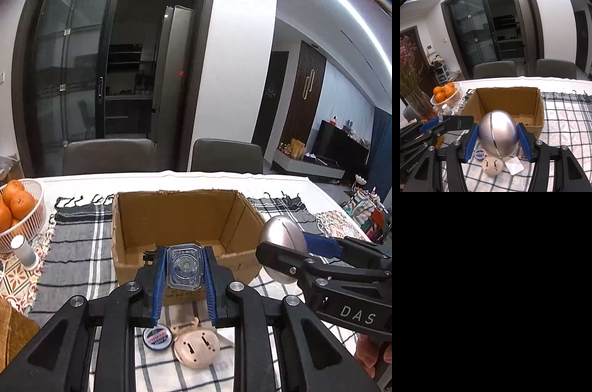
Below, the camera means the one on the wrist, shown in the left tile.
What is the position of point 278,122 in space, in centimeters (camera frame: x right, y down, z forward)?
(138.2, -122.3, 267.8)

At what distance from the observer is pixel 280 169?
9.026 ft

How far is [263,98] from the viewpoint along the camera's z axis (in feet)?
9.90

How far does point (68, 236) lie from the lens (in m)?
0.36

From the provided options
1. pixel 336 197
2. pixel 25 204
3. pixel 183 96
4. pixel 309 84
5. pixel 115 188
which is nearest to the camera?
pixel 25 204

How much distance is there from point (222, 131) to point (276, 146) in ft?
5.59

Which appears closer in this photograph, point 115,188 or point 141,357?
point 141,357

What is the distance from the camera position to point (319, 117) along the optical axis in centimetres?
254.3

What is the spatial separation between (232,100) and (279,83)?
1931 mm

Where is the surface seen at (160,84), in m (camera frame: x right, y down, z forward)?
(-0.293, -0.976, 1.381)

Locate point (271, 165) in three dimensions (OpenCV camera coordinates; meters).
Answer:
(1.292, -0.536, 2.972)

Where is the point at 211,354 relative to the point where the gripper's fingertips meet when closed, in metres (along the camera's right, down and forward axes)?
(0.037, 0.193, 0.073)

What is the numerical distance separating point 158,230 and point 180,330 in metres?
0.20

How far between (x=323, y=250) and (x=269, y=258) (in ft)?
0.22

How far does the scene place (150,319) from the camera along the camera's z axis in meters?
0.06

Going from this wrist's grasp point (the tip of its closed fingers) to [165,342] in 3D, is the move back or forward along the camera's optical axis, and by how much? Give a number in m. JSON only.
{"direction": "forward", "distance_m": 0.090}

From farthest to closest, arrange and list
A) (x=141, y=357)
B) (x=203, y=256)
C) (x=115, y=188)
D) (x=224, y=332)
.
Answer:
(x=115, y=188) > (x=224, y=332) > (x=141, y=357) > (x=203, y=256)

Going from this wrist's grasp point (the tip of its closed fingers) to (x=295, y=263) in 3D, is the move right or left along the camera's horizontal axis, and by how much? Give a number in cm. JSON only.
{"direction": "right", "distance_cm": 7.5}

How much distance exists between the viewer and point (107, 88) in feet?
9.01

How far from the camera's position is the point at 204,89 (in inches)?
50.90

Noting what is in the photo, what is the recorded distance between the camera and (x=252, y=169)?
0.87 metres

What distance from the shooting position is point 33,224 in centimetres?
31.8

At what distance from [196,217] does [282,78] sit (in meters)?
3.21

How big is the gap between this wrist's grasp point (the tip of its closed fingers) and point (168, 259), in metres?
0.03

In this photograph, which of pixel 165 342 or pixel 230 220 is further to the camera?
pixel 230 220

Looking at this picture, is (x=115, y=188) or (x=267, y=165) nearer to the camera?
(x=115, y=188)

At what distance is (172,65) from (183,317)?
1696 millimetres
